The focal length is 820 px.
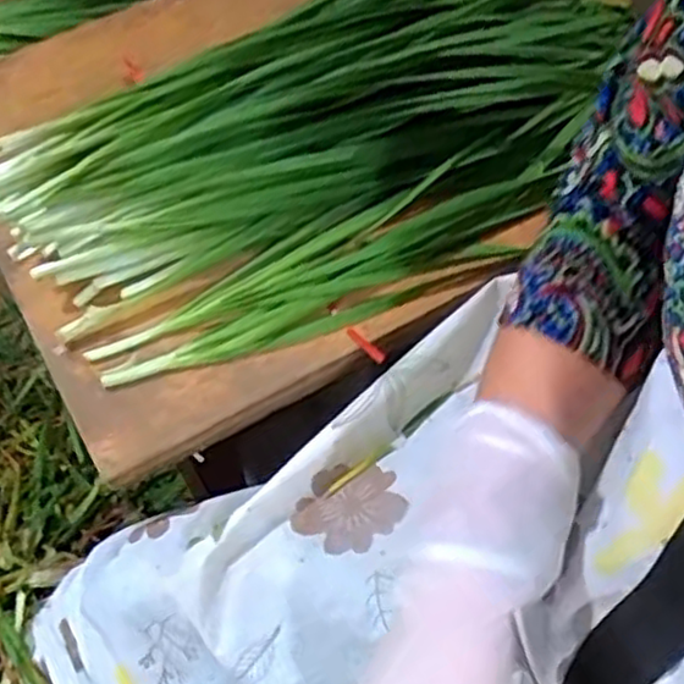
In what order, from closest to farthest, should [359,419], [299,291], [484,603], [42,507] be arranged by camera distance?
1. [484,603]
2. [359,419]
3. [299,291]
4. [42,507]

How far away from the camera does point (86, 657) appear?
1.741 feet

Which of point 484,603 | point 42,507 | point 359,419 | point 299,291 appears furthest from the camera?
point 42,507

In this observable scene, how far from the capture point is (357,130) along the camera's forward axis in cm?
53.0

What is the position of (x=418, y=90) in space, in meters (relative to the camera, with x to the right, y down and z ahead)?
(0.050, -0.164, 0.545)

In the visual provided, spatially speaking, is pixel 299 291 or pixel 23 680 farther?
pixel 23 680

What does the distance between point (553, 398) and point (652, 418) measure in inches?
1.56

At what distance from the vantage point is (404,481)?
46.3cm

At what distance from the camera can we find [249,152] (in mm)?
511

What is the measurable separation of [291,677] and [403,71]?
0.383 m

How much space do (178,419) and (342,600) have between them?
14.5cm

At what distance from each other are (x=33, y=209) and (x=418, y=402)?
0.840ft

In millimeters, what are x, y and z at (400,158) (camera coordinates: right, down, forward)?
(38, -121, 548)

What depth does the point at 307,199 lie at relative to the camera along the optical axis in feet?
1.756

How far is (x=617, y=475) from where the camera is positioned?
34.5cm

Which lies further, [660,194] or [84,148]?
[84,148]

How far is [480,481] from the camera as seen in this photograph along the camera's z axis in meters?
0.316

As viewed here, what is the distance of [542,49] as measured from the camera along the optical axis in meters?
0.580

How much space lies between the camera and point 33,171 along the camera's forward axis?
1.612 feet

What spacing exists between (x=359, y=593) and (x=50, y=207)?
0.945 feet

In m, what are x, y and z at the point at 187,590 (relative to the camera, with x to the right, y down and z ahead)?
(-0.085, 0.136, 0.442)

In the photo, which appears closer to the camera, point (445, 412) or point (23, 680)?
point (445, 412)

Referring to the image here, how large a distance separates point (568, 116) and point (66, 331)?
0.361 m
